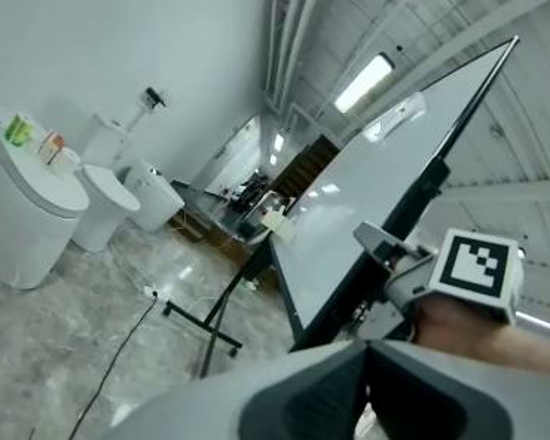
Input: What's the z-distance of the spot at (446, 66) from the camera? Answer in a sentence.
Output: Seen from the camera, the spot at (446, 66) lies at a depth of 127.9 centimetres.
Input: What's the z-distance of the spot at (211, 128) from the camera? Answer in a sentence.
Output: Seen from the camera, the spot at (211, 128) lies at a depth of 337.2 centimetres.
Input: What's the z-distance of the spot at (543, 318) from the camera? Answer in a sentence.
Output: Seen from the camera, the spot at (543, 318) lies at a depth of 207.4 centimetres.
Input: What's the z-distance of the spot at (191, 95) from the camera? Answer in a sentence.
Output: Seen from the camera, the spot at (191, 95) lies at a depth of 233.6 centimetres.
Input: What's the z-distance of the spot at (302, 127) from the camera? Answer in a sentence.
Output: Seen from the camera, the spot at (302, 127) lies at a depth of 432.7 centimetres.
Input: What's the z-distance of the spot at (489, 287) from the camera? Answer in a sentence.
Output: Seen from the camera, the spot at (489, 287) lies at a depth of 10.8 centimetres.
